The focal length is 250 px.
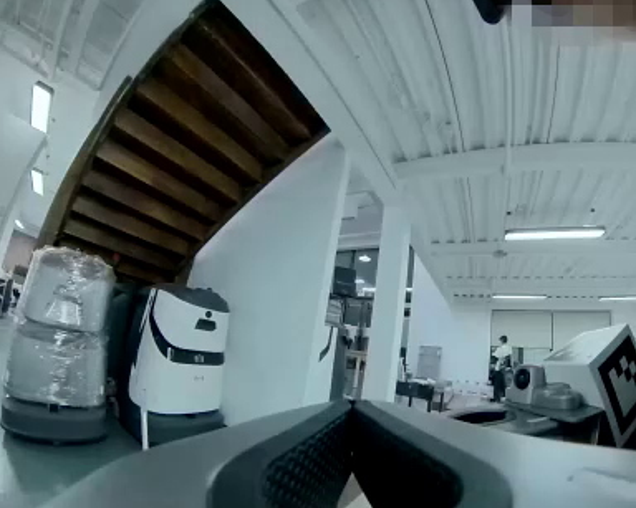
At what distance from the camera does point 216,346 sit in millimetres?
1660

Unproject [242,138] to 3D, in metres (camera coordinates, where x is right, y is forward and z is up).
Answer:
(-0.588, 1.847, 0.895)

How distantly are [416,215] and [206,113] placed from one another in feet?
8.211

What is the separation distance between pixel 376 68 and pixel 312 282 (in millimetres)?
1518

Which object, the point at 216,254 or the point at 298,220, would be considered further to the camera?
the point at 216,254

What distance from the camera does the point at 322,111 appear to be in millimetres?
1639

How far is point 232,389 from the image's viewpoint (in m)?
1.680

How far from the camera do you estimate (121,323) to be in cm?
183.5

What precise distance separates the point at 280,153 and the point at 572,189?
114.20 inches

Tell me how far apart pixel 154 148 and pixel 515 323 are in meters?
6.744

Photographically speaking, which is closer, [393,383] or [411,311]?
[393,383]

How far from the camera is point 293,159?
79.84 inches

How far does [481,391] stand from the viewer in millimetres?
4765

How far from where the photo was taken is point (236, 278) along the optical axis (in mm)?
2090

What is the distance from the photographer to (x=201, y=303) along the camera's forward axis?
1.603 metres

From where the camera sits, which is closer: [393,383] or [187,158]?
[187,158]

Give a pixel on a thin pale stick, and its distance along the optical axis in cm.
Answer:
(144, 426), 70.5 cm

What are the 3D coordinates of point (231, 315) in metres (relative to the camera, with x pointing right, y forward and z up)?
(-0.715, 1.964, -0.489)
